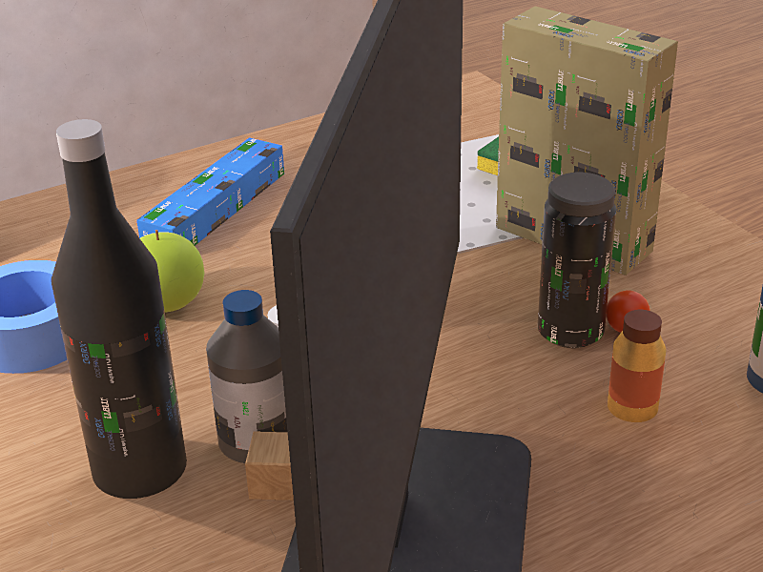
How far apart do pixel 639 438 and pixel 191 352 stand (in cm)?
40.6

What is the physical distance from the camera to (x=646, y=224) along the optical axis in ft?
3.87

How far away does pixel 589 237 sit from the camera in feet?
3.35

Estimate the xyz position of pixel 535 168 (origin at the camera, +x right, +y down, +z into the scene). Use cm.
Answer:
(15.3, -11.7, 119.5)

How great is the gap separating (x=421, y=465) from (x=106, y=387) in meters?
0.25

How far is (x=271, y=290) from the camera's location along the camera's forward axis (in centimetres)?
118.3

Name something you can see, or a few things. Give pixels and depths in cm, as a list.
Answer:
- box (583,121): 113.2 cm
- jar (576,259): 103.3 cm

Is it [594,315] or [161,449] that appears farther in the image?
[594,315]

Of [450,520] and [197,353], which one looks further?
[197,353]

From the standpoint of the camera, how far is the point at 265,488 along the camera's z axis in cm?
93.0

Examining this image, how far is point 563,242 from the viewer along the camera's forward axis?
1029mm

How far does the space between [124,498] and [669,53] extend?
2.007 feet

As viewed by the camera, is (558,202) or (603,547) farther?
(558,202)

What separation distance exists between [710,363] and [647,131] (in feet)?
0.72

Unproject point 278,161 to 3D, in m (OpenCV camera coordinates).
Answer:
(-0.117, -0.140, 1.361)

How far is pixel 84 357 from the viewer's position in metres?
0.87

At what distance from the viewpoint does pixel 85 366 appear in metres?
0.88

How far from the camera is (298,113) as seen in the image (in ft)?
6.08
